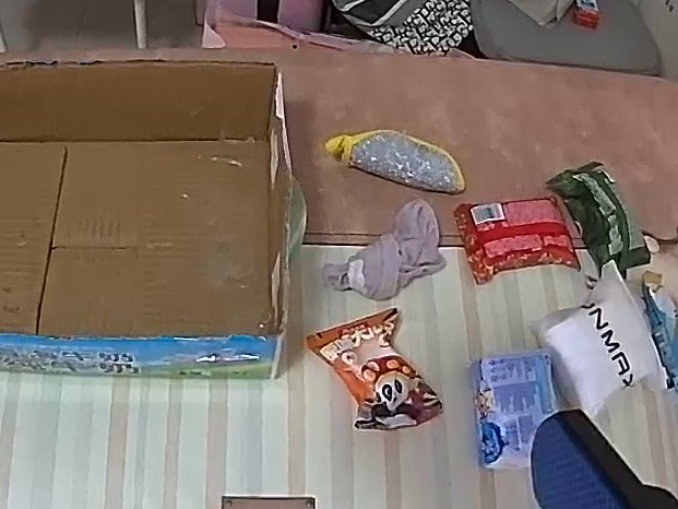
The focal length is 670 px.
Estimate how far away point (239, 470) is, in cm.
51.0
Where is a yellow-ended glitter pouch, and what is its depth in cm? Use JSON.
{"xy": [402, 158], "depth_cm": 62.0}
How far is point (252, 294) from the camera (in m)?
0.576
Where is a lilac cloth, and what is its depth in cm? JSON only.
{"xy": [390, 257], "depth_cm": 56.0}
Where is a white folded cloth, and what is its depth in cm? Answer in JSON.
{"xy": [603, 354], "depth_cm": 50.4}
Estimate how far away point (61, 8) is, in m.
1.754
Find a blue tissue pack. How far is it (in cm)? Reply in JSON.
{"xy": [511, 407], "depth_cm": 50.2}
